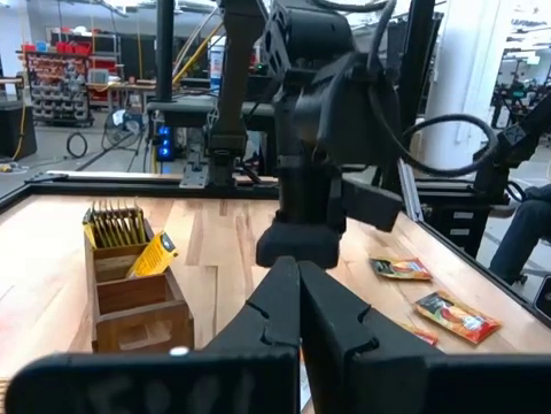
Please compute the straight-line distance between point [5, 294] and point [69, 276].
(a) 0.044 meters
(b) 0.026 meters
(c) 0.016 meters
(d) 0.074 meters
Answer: d
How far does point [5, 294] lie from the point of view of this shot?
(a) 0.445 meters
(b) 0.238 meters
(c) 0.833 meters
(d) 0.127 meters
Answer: a
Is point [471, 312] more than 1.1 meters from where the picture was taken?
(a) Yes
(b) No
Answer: b
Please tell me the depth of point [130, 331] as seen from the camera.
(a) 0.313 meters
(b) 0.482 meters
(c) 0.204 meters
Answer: a
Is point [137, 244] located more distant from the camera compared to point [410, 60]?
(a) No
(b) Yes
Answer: a
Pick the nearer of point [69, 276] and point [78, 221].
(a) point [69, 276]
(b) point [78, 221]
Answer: a
